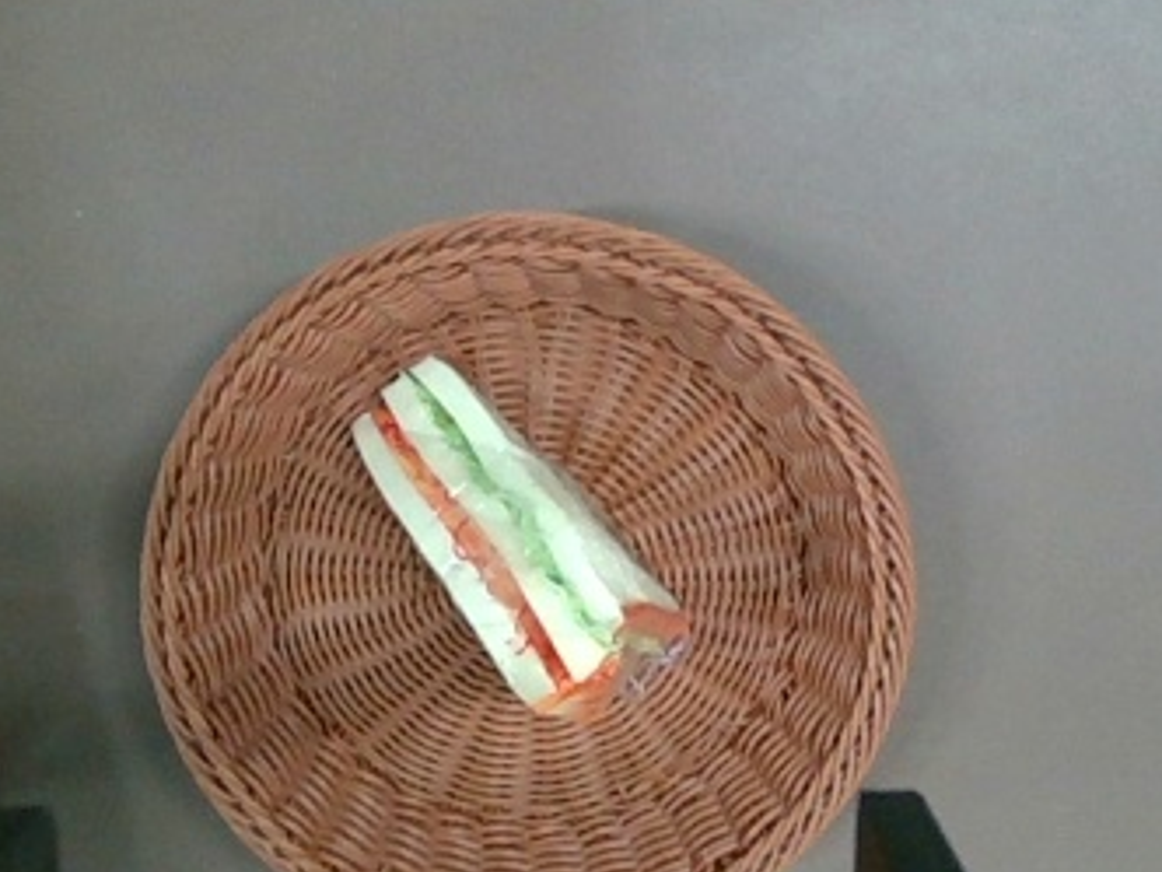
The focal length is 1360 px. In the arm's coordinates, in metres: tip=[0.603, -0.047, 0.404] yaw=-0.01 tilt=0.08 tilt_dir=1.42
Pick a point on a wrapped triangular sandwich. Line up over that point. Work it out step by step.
Wrapped triangular sandwich: at (516, 541)
Spot straight below the gripper: (600, 413)
Error right in the picture: about -0.029 m
Error up in the picture: about -0.035 m
Picture right, in the arm's axes = (cos(yaw), sin(yaw)) = (cos(-0.01), sin(-0.01)) = (1.000, -0.010)
Picture up, in the arm's axes = (-sin(yaw), cos(yaw)) = (0.010, 1.000)
Move = error right * picture right + error up * picture up = -0.029 * (1.000, -0.010) + (-0.035) * (0.010, 1.000) = (-0.029, -0.035) m
New position = tip + move = (0.603, -0.047) + (-0.029, -0.035) = (0.574, -0.082) m
Distance to move = sqrt((-0.029)^2 + (-0.035)^2) = 0.045 m
Already lined up (within 0.02 m)? 0.045 >= 0.02, so no
